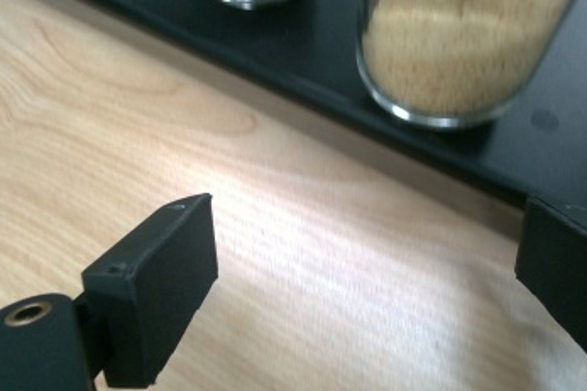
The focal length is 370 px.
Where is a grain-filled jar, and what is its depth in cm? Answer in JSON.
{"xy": [452, 39], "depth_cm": 9.7}
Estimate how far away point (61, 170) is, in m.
0.138
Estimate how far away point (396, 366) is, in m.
0.102
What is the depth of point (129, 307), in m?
0.059
